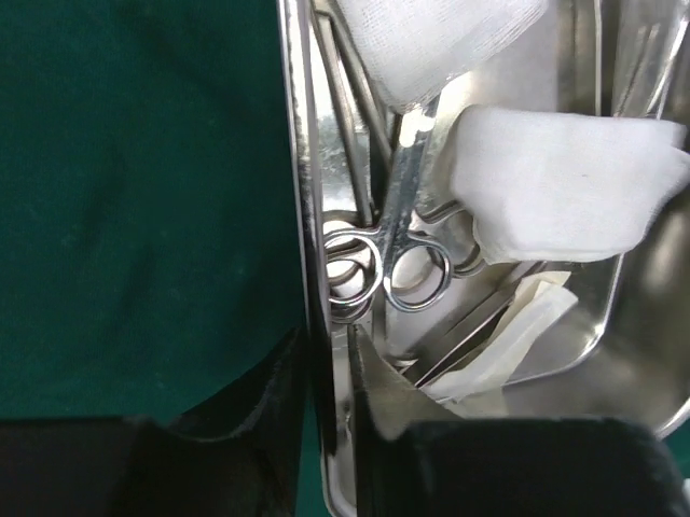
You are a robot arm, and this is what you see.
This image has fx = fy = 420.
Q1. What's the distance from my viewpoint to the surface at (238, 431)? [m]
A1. It's roughly 0.064 m from the lens.

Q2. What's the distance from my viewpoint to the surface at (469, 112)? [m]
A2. It's roughly 0.128 m from the lens.

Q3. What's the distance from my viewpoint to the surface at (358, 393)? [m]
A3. It's roughly 0.088 m from the lens.

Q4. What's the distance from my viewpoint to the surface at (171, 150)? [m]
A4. It's roughly 0.117 m from the lens.

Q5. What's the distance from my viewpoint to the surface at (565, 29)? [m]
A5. It's roughly 0.134 m from the lens.

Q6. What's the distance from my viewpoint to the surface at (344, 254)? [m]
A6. It's roughly 0.140 m from the lens.

